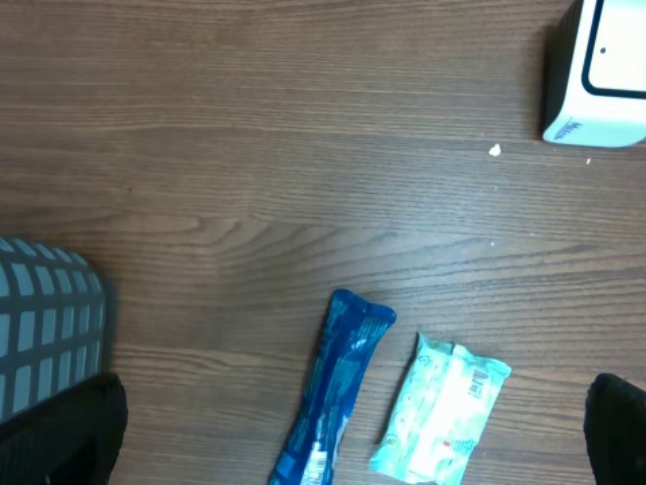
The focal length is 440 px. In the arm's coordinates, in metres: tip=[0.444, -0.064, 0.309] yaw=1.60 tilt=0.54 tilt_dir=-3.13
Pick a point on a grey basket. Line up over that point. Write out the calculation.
Grey basket: pixel (14, 297)
Spot straight below the gripper: (343, 310)
Gap right in the image ≈ -0.193 m
Gap up in the image ≈ 0.014 m
Image right, in the arm's axes = (cos(yaw), sin(yaw)) = (cos(1.60), sin(1.60)) = (-0.029, 1.000)
Image up, in the arm's axes = (-sin(yaw), cos(yaw)) = (-1.000, -0.029)
Move = gap right × image right + gap up × image up = -0.193 × (-0.029, 1.000) + 0.014 × (-1.000, -0.029) = (-0.008, -0.193) m
Target = tip + move = (0.444, -0.064) + (-0.008, -0.193) = (0.436, -0.257) m
Length of the move = √((-0.008)² + (-0.193)²) = 0.193 m
Already lined up (within 0.02 m)? 0.193 ≥ 0.02, so no
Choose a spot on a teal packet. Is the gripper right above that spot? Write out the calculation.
Teal packet: pixel (452, 383)
Spot straight below the gripper: (343, 310)
Gap right in the image ≈ 0.094 m
Gap up in the image ≈ -0.061 m
Image right, in the arm's axes = (cos(yaw), sin(yaw)) = (cos(1.60), sin(1.60)) = (-0.029, 1.000)
Image up, in the arm's axes = (-sin(yaw), cos(yaw)) = (-1.000, -0.029)
Move = gap right × image right + gap up × image up = 0.094 × (-0.029, 1.000) + (-0.061) × (-1.000, -0.029) = (0.058, 0.096) m
Target = tip + move = (0.444, -0.064) + (0.058, 0.096) = (0.502, 0.032) m
Length of the move = √(0.058² + 0.096²) = 0.112 m
Lined up (within 0.02 m)? 0.112 ≥ 0.02, so no
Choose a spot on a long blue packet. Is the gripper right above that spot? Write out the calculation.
Long blue packet: pixel (361, 321)
Spot straight below the gripper: (343, 310)
Gap right in the image ≈ 0.016 m
Gap up in the image ≈ -0.008 m
Image right, in the arm's axes = (cos(yaw), sin(yaw)) = (cos(1.60), sin(1.60)) = (-0.029, 1.000)
Image up, in the arm's axes = (-sin(yaw), cos(yaw)) = (-1.000, -0.029)
Move = gap right × image right + gap up × image up = 0.016 × (-0.029, 1.000) + (-0.008) × (-1.000, -0.029) = (0.008, 0.016) m
Target = tip + move = (0.444, -0.064) + (0.008, 0.016) = (0.452, -0.048) m
Length of the move = √(0.008² + 0.016²) = 0.018 m
Lined up (within 0.02 m)? 0.018 < 0.02, so yes
